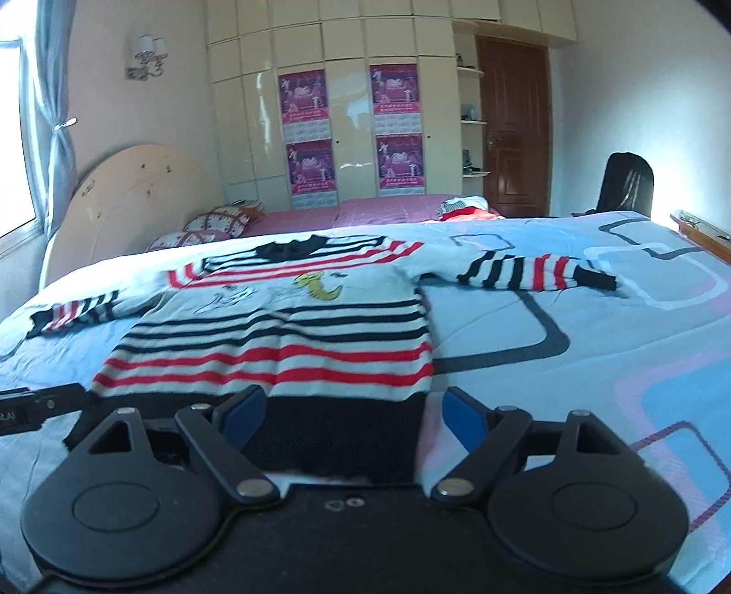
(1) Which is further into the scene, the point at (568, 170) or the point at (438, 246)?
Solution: the point at (568, 170)
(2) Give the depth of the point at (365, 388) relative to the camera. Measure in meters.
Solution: 0.31 meters
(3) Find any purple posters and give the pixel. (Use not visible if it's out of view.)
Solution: (304, 137)
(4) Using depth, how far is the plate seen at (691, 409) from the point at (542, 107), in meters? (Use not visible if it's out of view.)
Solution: not visible
